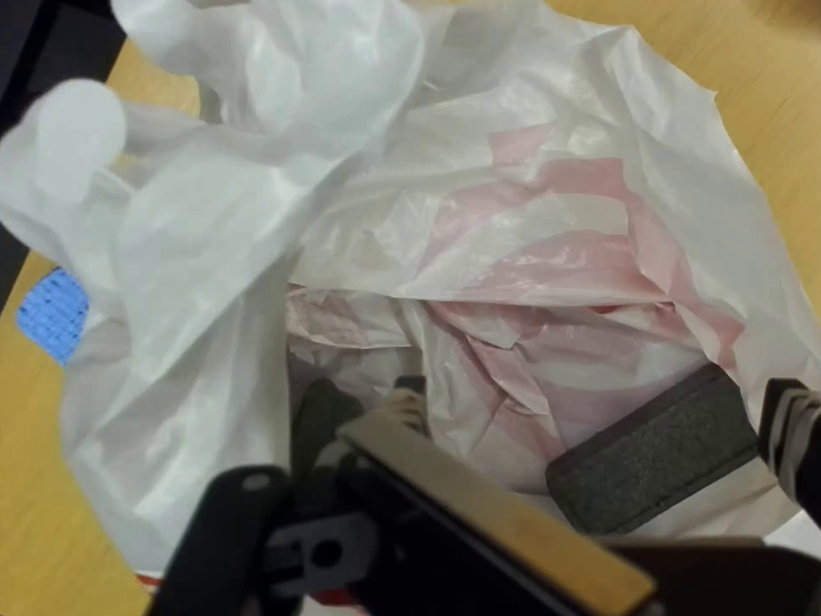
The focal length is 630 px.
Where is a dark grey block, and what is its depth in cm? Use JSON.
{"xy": [682, 441], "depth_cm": 36.2}
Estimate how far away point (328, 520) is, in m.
0.11
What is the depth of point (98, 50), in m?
0.35
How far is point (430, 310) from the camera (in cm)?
36.7
